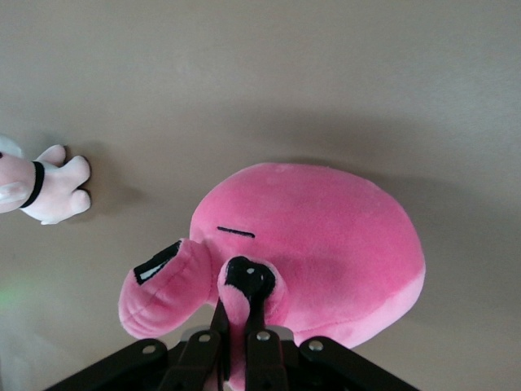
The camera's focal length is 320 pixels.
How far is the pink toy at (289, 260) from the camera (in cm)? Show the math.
Real size ~ 19.6 cm
Opposite edges: (122, 325), (407, 215)
Apparent size = sqrt((407 - 122)**2 + (325 - 215)**2) = 305 px
Depth = focal length * real size / apparent size = 320 * 19.6 / 305 = 20.6 cm
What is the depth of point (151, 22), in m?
0.40
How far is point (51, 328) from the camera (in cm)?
67.7
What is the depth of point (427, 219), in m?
0.32
